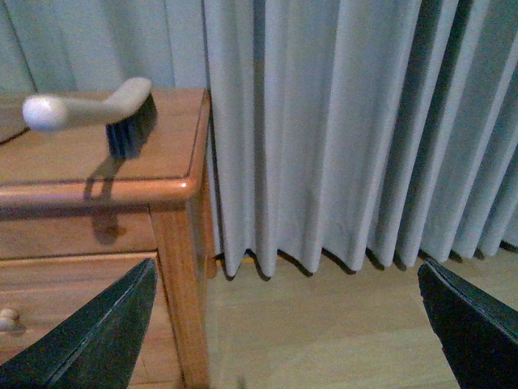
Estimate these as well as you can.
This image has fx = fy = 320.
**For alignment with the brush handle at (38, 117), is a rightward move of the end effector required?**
no

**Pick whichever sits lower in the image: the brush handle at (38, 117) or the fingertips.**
the fingertips

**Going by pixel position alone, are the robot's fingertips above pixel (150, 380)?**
yes

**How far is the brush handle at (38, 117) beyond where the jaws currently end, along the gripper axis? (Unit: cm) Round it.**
14

